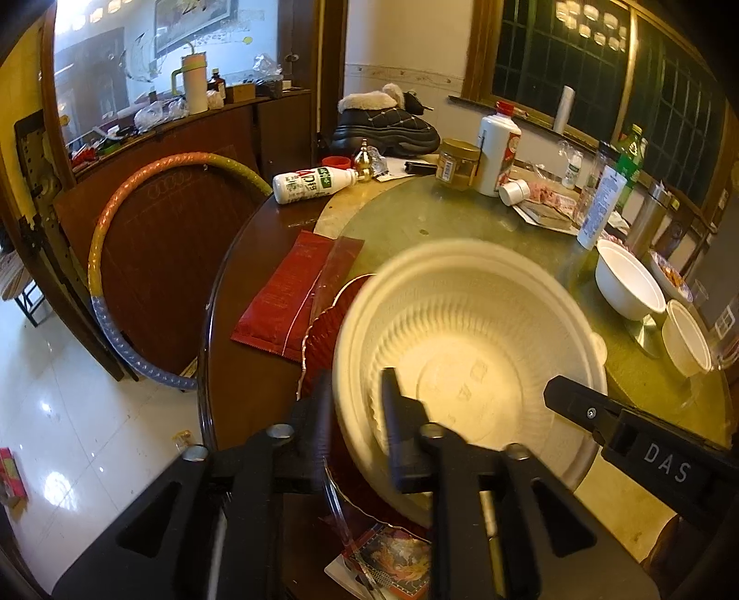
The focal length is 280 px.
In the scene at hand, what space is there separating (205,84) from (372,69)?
1.14 m

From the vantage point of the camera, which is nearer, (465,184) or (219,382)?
(219,382)

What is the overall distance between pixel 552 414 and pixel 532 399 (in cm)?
1.7

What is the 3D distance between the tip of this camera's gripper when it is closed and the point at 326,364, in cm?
4.2

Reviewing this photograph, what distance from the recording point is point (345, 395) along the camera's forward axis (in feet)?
0.32

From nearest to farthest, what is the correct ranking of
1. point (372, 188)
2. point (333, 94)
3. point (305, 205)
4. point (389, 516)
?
1. point (389, 516)
2. point (305, 205)
3. point (372, 188)
4. point (333, 94)

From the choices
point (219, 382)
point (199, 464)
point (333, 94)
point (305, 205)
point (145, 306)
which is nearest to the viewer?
point (199, 464)

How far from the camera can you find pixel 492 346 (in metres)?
0.16

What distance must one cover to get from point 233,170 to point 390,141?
69.3 cm

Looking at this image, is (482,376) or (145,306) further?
(145,306)

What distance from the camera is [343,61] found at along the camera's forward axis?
1.23m

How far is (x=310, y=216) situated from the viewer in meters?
0.42

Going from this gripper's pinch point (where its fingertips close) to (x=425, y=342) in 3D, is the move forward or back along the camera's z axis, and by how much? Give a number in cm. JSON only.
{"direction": "forward", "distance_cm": 2.3}

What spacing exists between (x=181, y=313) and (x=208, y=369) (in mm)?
939

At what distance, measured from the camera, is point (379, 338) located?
0.14 m

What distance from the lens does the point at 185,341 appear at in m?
1.04

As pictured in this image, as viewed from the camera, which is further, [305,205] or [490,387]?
[305,205]

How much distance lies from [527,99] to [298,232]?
1744 millimetres

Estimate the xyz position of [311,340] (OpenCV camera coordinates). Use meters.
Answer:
(-0.027, 0.023, 0.172)

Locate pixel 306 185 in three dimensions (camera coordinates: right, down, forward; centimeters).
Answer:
(-7.9, -18.7, 42.6)

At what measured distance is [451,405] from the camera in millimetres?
142

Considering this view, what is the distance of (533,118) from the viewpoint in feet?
3.76

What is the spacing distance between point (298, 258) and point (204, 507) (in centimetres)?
29.8

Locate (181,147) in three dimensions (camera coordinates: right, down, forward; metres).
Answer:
(-0.637, -0.564, 0.783)

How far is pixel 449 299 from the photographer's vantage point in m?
0.16

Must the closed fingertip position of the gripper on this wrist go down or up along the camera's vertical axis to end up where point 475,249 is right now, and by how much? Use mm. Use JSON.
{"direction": "up", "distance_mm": 64}

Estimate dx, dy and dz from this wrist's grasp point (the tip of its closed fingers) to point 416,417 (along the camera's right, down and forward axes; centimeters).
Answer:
(2.0, 0.3, -4.3)
